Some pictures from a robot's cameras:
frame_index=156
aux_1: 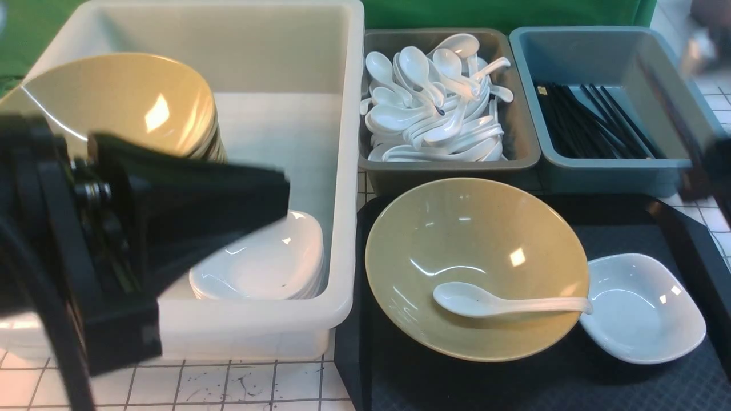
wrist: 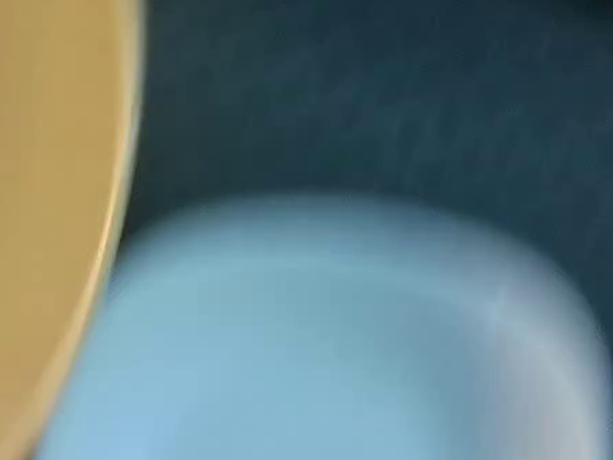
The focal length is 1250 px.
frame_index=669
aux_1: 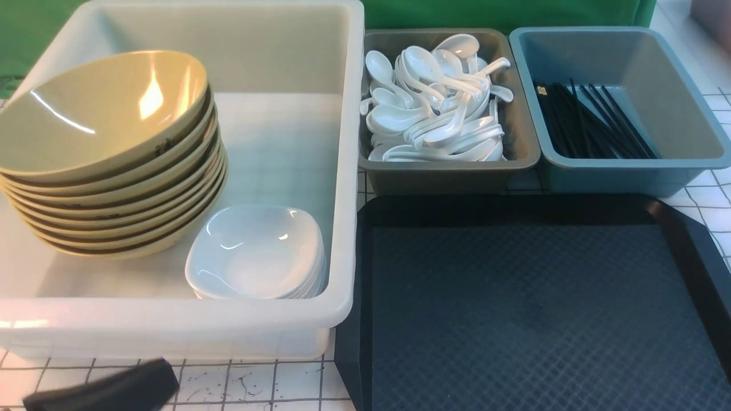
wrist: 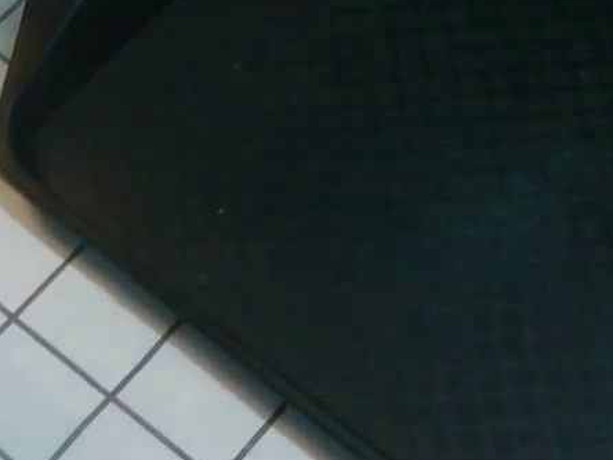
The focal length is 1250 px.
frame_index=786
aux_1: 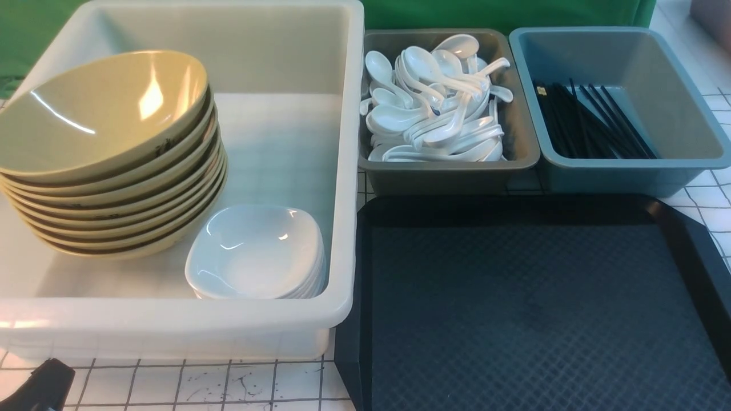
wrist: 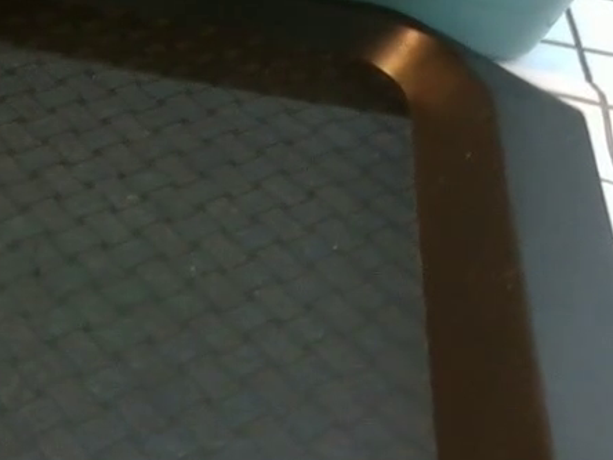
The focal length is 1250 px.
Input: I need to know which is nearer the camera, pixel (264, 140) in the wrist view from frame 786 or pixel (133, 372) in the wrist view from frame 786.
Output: pixel (133, 372) in the wrist view from frame 786
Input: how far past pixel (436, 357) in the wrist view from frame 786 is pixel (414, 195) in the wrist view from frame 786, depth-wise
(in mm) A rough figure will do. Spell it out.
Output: forty-three millimetres
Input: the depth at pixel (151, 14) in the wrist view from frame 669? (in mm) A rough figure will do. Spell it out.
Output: four hundred sixty millimetres
